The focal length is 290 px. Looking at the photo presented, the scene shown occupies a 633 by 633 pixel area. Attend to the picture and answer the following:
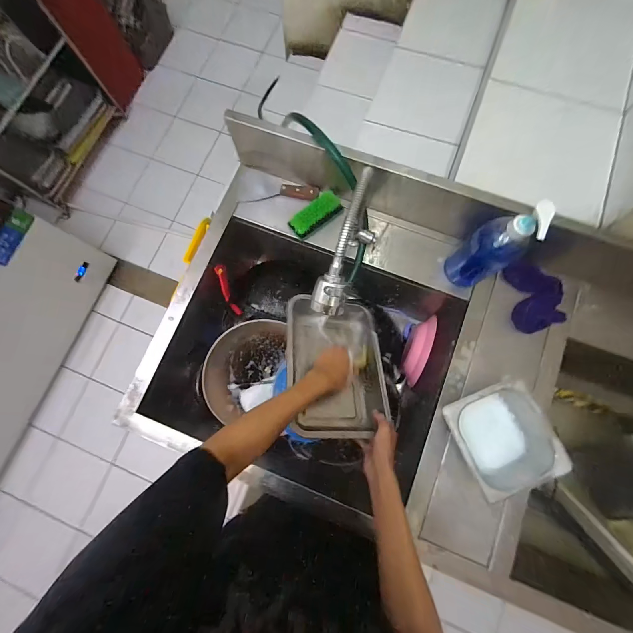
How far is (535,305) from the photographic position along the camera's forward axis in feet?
2.099

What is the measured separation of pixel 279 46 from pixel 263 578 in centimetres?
246.7

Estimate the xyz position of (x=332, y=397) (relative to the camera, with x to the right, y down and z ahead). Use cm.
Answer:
(3.4, 17.2, 61.1)

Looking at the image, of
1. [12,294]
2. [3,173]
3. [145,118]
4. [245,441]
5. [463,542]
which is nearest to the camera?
[245,441]

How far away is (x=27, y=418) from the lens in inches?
54.63

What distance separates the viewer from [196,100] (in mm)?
1692

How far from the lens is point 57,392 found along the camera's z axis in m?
1.364

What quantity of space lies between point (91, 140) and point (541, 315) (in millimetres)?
2089

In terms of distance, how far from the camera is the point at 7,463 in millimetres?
1366

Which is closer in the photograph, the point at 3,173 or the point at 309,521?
the point at 309,521

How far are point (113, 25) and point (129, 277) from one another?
1265 millimetres

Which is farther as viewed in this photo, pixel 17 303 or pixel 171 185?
pixel 171 185

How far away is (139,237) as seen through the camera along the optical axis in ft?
5.141

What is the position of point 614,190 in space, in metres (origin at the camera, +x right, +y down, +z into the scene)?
(0.618, -0.261, 0.600)

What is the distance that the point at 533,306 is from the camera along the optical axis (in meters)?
0.642

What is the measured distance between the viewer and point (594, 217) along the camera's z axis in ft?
1.940

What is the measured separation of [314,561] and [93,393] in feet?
4.527

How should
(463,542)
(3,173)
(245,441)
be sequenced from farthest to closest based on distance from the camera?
(3,173) → (463,542) → (245,441)

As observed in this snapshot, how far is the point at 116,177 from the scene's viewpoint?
1573 millimetres

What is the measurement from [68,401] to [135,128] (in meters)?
1.473

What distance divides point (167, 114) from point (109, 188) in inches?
21.09

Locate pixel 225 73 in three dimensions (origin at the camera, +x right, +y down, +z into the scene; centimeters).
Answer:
(-53.8, -144.5, 171.7)

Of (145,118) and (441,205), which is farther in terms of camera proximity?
(145,118)
